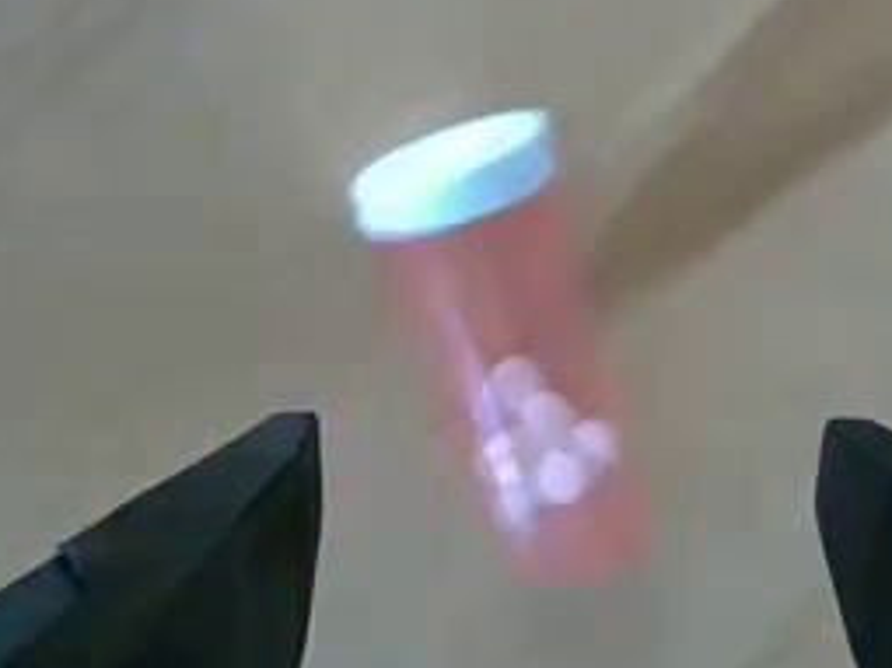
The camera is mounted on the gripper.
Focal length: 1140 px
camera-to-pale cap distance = 7 inches
